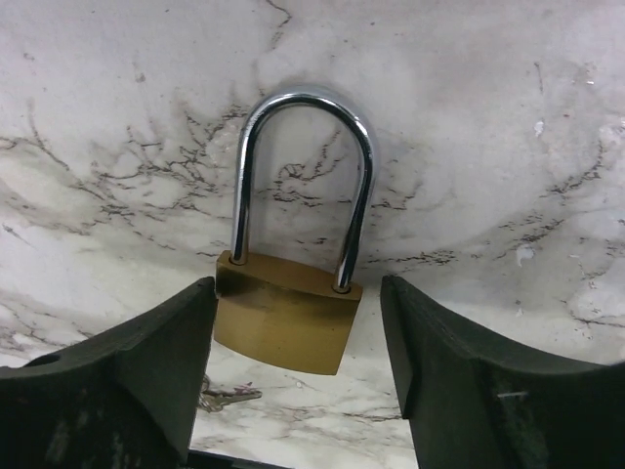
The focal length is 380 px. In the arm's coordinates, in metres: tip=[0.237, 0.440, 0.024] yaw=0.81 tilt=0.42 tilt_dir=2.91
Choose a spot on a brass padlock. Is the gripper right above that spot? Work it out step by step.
Brass padlock: at (284, 313)
Spot straight below the gripper: (300, 287)
Gap right in the picture ≈ -0.005 m
Gap up in the picture ≈ -0.008 m
Picture right, in the arm's axes = (cos(yaw), sin(yaw)) = (cos(0.81), sin(0.81)) = (0.689, 0.724)
Picture up, in the arm's axes = (-sin(yaw), cos(yaw)) = (-0.724, 0.689)
Move = gap right × picture right + gap up × picture up = -0.005 × (0.689, 0.724) + (-0.008) × (-0.724, 0.689) = (0.002, -0.009) m
New position = tip + move = (0.237, 0.440) + (0.002, -0.009) = (0.239, 0.431) m
Length of the move = √(0.002² + (-0.009)²) = 0.009 m
Lined up (within 0.02 m)? 0.009 < 0.02, so yes
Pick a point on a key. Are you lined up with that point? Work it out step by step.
Key: at (223, 396)
Spot straight below the gripper: (300, 287)
Gap right in the picture ≈ -0.053 m
Gap up in the picture ≈ -0.093 m
Picture right, in the arm's axes = (cos(yaw), sin(yaw)) = (cos(0.81), sin(0.81)) = (0.689, 0.724)
Picture up, in the arm's axes = (-sin(yaw), cos(yaw)) = (-0.724, 0.689)
Move = gap right × picture right + gap up × picture up = -0.053 × (0.689, 0.724) + (-0.093) × (-0.724, 0.689) = (0.031, -0.102) m
New position = tip + move = (0.237, 0.440) + (0.031, -0.102) = (0.268, 0.338) m
Length of the move = √(0.031² + (-0.102)²) = 0.107 m
Lined up (within 0.02 m)? 0.107 ≥ 0.02, so no
